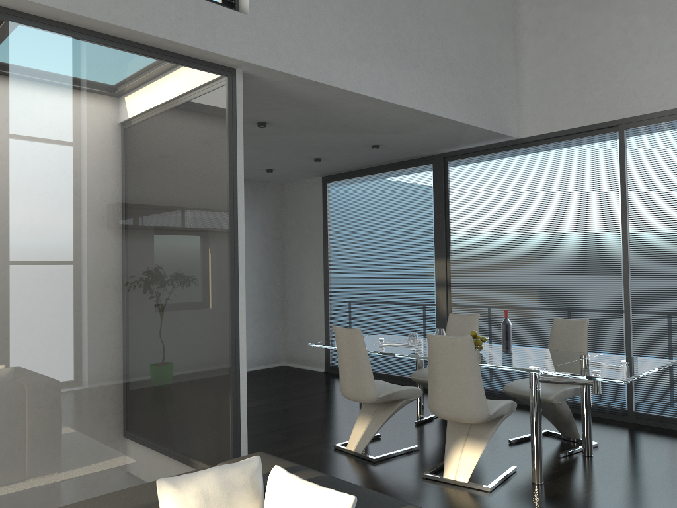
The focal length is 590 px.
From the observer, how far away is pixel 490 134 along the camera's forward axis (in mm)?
5779

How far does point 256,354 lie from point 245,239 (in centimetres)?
164

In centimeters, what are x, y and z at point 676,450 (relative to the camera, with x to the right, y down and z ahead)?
(253, 146, 438)

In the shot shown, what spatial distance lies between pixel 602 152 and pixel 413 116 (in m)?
1.84

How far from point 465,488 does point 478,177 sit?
3.56m

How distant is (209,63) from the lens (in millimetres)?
3656

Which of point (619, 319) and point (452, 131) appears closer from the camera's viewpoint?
point (619, 319)

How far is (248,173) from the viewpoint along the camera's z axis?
779cm

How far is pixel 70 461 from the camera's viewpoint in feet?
9.87

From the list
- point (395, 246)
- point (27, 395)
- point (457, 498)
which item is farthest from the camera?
point (395, 246)

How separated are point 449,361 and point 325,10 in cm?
257

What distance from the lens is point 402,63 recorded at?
4.73 meters

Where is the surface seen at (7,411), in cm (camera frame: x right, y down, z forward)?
(-159, 76, 282)

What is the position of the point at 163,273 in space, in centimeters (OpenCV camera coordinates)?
(-101, 11, 340)

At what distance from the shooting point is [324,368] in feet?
26.5

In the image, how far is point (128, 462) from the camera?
127 inches

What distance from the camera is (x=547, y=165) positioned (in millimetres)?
5790

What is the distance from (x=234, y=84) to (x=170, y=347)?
1700mm

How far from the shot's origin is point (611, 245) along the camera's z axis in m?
5.31

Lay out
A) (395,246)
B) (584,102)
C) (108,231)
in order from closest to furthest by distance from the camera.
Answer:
(108,231) < (584,102) < (395,246)

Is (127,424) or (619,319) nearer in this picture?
(127,424)

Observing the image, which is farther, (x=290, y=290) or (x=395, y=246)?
(x=290, y=290)

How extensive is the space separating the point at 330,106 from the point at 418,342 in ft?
6.64
